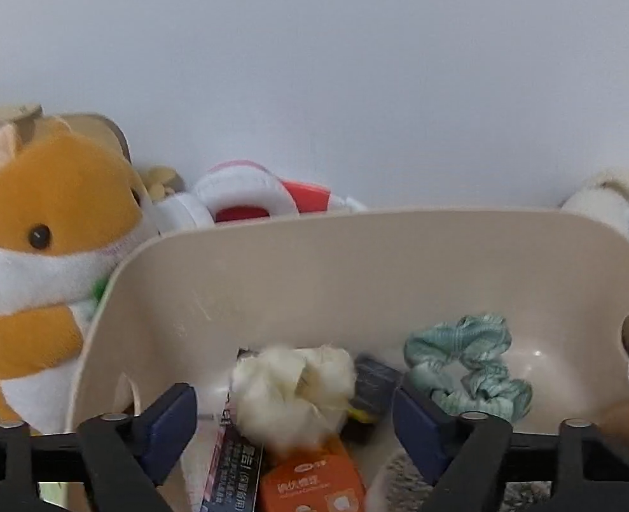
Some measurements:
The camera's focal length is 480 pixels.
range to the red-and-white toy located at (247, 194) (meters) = 0.377
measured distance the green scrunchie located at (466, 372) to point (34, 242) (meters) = 0.255
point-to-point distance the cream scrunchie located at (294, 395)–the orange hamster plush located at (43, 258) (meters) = 0.133
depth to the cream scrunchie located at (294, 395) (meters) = 0.219
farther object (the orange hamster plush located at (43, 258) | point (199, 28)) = point (199, 28)
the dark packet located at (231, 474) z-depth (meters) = 0.208
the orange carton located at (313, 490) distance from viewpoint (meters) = 0.204
